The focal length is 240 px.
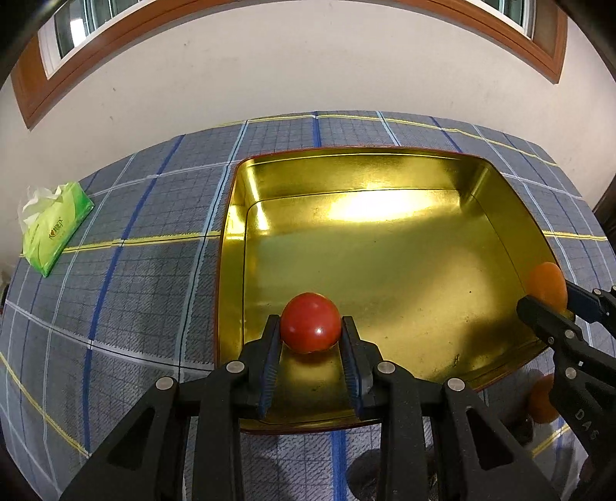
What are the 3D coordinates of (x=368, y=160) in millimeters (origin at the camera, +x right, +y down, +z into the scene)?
(48, -82, 178)

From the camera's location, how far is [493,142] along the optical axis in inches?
11.71

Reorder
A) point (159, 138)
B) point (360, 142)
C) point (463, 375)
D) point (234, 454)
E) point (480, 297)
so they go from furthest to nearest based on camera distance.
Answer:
point (159, 138)
point (360, 142)
point (480, 297)
point (463, 375)
point (234, 454)

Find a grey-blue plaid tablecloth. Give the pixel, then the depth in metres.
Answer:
(146, 239), 0.191 metres

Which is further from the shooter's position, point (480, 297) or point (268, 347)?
point (480, 297)

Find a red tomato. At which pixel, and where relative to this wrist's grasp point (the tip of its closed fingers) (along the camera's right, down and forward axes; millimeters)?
(311, 321), offset (1, -8, -28)

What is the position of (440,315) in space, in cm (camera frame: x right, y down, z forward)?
(9.1, 3.8, 14.4)

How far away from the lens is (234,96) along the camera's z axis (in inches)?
14.54

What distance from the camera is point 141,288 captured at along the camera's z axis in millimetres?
163

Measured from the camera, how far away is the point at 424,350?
0.132 meters

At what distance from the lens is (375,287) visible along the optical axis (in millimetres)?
158

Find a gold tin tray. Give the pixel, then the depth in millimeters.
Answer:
(385, 174), 191 millimeters

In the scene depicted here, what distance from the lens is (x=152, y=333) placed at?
0.468 ft

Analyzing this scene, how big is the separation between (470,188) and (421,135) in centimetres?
13.3

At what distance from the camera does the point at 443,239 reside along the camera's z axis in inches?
7.00

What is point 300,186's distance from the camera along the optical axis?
19.4 cm

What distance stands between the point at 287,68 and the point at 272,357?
0.471 metres

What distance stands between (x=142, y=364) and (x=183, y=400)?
0.109 m

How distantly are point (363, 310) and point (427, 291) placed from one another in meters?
0.051

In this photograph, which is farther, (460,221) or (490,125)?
(490,125)
